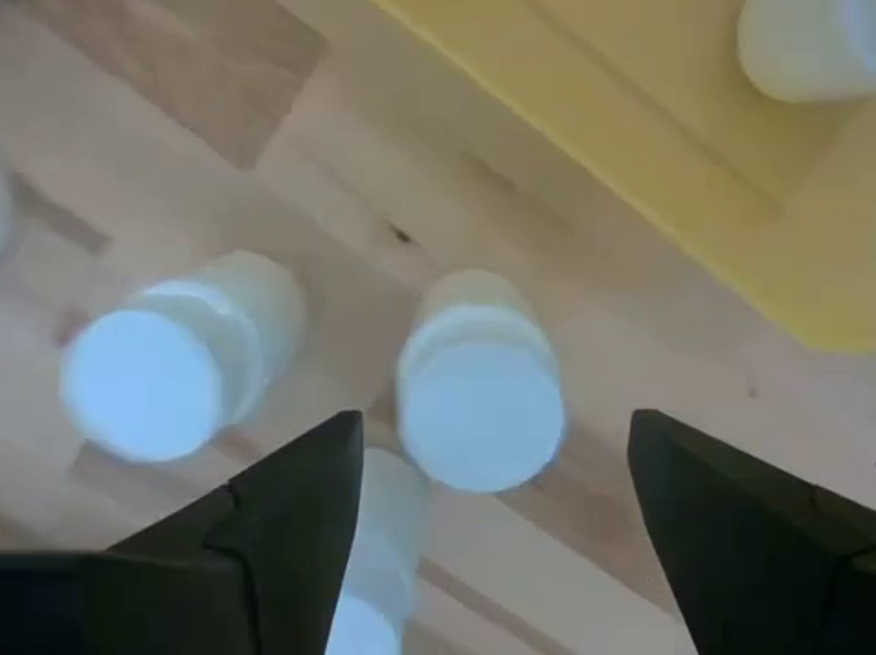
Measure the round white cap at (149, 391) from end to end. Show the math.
Physical size: about 3.4 cm
Endpoints: (86, 329), (201, 443)
Apparent size = sqrt((201 - 86)^2 + (443 - 329)^2) = 162 px
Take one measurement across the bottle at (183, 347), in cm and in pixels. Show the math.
Physical size: about 3.6 cm
Endpoints: (146, 291), (233, 423)
Apparent size = sqrt((233 - 146)^2 + (423 - 291)^2) = 158 px
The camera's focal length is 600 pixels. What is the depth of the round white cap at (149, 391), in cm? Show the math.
Distance from the camera = focal length * physical size / apparent size = 600 * 3.4 / 162 = 12.6 cm
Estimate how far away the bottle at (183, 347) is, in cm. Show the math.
Distance from the camera = focal length * physical size / apparent size = 600 * 3.6 / 158 = 13.7 cm
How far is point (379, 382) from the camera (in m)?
0.201
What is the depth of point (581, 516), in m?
0.212
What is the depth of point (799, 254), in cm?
18.4
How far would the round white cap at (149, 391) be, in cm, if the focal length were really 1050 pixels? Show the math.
Distance from the camera = focal length * physical size / apparent size = 1050 * 3.4 / 162 = 22.0 cm
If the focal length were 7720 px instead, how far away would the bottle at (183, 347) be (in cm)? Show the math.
Distance from the camera = focal length * physical size / apparent size = 7720 * 3.6 / 158 = 175.9 cm
